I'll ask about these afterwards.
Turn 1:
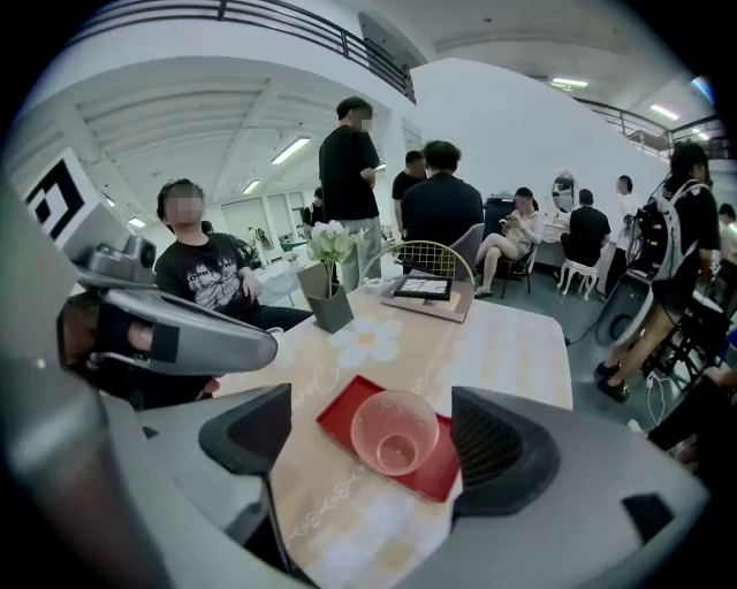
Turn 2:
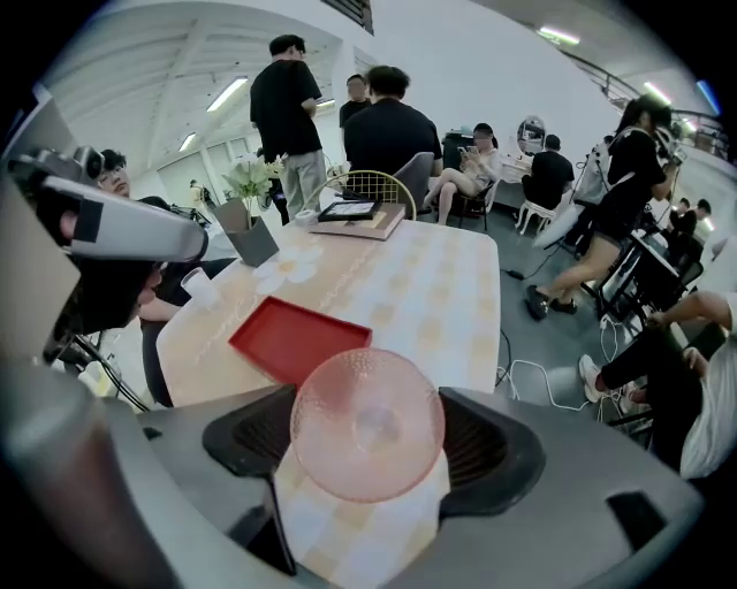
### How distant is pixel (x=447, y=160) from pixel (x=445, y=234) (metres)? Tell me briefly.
Around 2.07 metres, point to point.

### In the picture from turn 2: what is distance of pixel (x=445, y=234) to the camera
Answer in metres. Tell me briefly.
0.38 metres, roughly.

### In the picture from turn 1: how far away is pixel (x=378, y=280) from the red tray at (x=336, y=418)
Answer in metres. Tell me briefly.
They're about 0.45 metres apart.

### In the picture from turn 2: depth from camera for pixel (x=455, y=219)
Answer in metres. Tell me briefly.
The camera is 1.85 metres from pixel (x=455, y=219).

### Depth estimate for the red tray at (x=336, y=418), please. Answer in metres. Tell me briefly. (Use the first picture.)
0.23 metres or so.

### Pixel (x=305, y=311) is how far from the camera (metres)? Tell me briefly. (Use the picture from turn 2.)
0.25 metres from the camera.

